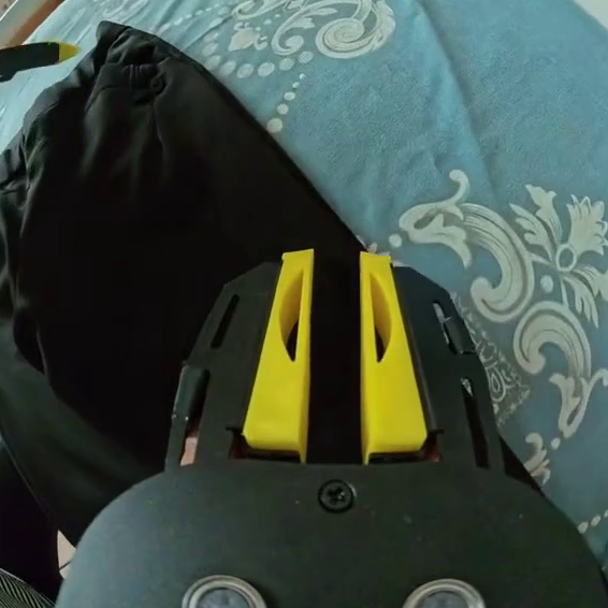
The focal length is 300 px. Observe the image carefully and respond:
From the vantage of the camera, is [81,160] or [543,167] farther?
[81,160]

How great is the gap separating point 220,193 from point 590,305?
30.4 cm

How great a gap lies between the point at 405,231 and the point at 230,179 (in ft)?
0.441

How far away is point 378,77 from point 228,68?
14.4 cm

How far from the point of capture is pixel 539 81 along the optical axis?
0.167 meters

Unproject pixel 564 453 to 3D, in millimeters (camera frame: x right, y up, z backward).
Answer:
(210, -135, -176)

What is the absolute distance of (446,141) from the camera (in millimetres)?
190

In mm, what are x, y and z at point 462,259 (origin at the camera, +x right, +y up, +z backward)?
(110, 29, -189)

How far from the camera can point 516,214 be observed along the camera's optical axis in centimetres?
18.0

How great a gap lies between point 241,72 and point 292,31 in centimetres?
6.7

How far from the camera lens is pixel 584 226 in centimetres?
16.8

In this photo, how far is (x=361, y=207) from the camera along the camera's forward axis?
204 millimetres

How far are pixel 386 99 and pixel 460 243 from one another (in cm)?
13.1

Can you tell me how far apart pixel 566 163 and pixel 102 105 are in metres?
0.436

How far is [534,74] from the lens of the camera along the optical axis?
168 mm

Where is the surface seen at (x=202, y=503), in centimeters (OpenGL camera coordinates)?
(-2.0, -3.7, -4.9)

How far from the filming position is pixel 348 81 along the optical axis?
205 millimetres

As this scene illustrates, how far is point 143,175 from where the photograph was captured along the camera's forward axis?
21.7 cm

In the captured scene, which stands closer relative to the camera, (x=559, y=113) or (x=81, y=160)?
(x=559, y=113)

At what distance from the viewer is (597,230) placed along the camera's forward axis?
16.5 centimetres
